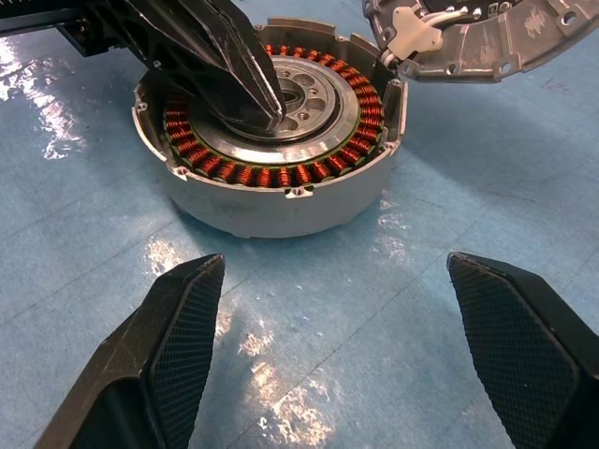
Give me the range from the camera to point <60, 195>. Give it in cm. 15.2
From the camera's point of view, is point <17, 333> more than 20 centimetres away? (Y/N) N.
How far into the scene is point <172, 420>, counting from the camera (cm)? 6.6
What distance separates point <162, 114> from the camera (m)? 0.139
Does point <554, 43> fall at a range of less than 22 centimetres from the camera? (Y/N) Y.
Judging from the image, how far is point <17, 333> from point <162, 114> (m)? 0.091
